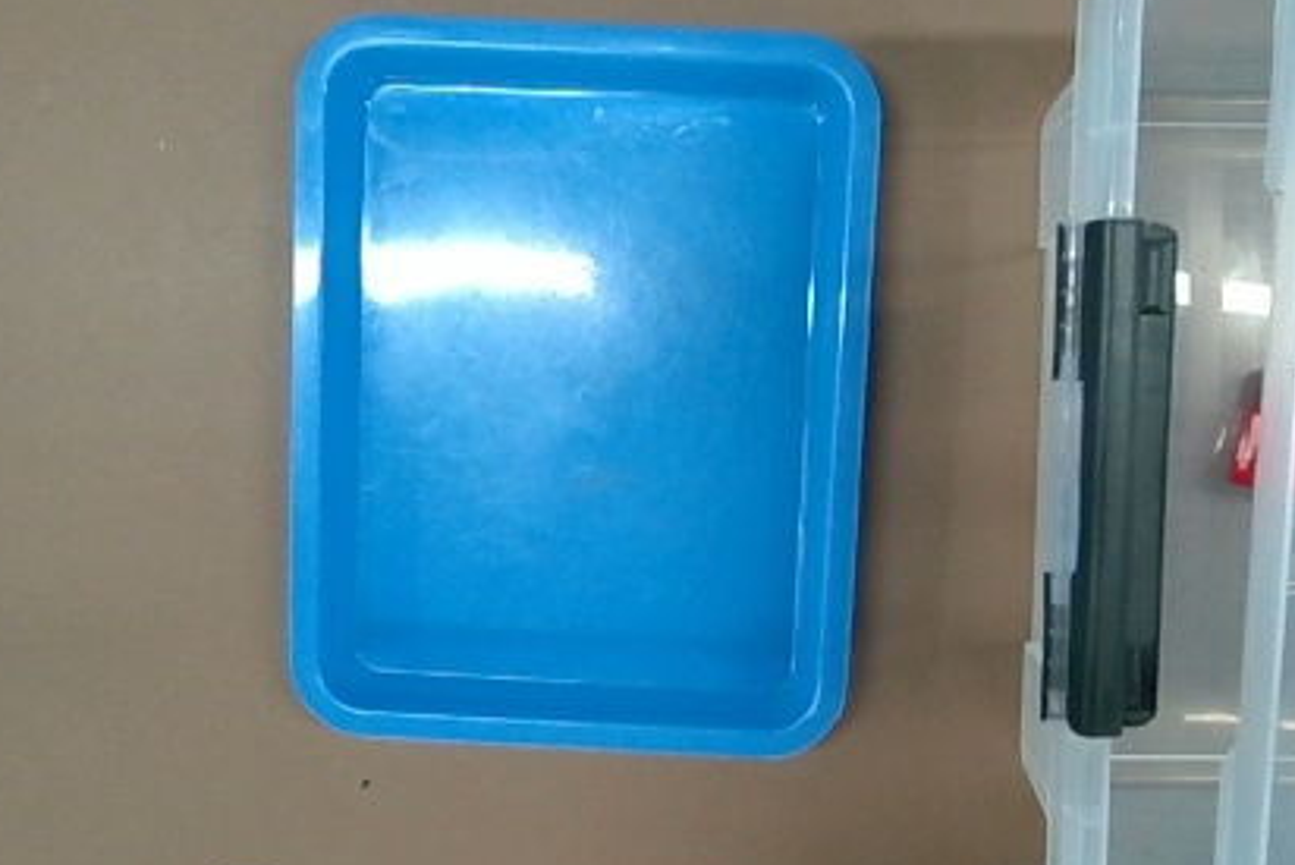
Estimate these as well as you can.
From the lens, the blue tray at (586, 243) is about 0.579 m away.
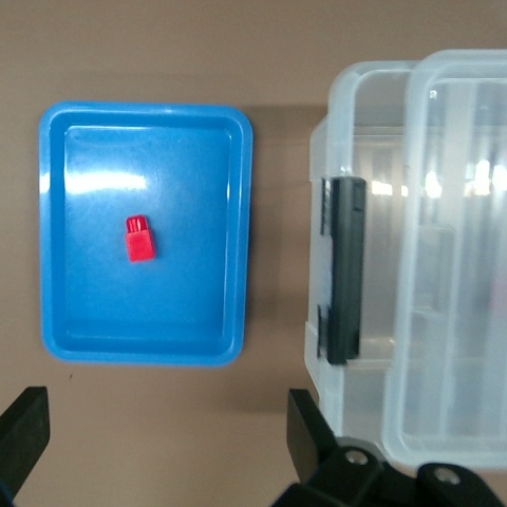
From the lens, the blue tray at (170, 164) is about 0.534 m away.
